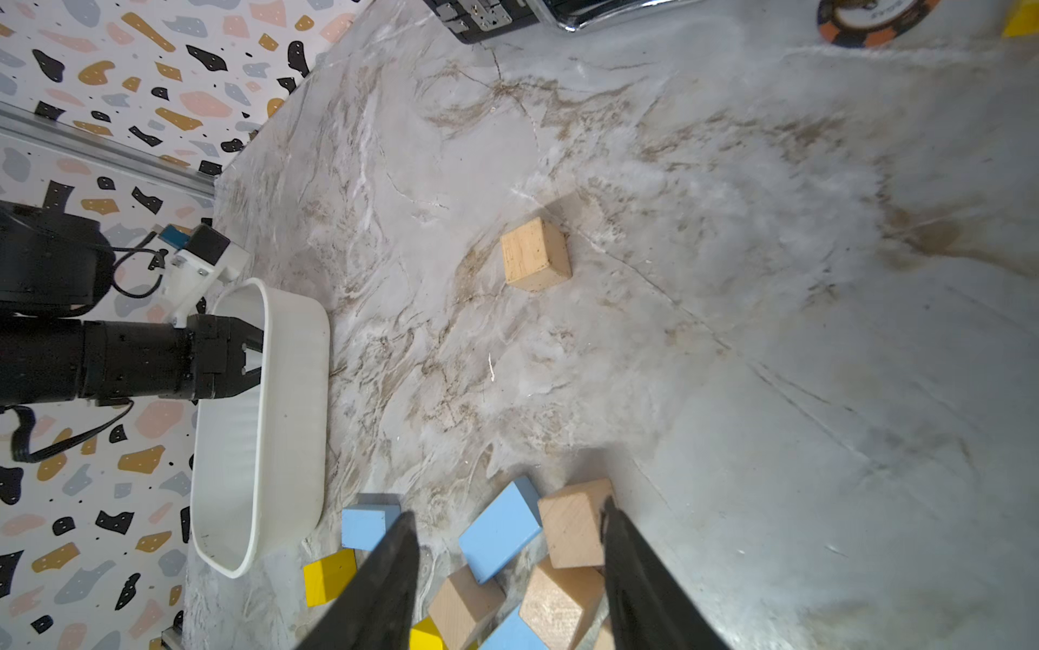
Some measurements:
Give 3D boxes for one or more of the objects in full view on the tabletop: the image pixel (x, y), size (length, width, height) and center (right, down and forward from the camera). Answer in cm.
wooden cube: [536, 258], [3.0, 3.0, 3.0], [1.2, -3.7, 22.1] cm

